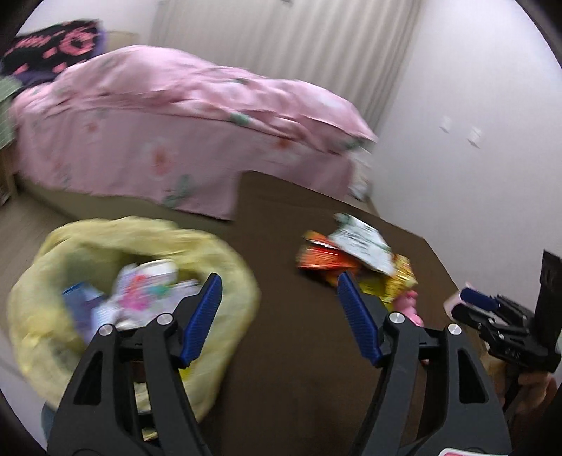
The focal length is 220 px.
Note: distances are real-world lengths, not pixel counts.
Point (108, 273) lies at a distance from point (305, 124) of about 0.450 metres.
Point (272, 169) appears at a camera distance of 0.488 metres.
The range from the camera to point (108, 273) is 0.197 metres.
